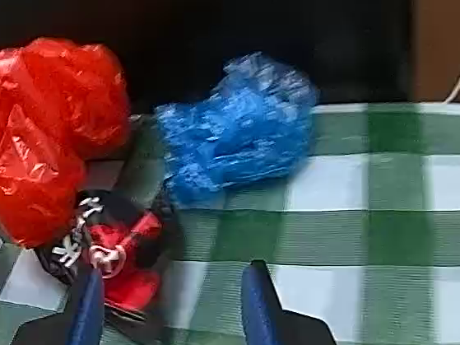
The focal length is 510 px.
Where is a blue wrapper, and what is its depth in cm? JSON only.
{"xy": [250, 131], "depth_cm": 20.8}
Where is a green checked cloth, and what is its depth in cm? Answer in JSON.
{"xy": [438, 235], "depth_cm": 17.1}
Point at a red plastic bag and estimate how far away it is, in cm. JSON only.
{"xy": [39, 109], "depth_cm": 19.6}
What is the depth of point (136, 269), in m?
0.188
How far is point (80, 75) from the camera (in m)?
0.205
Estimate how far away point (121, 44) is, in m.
0.249
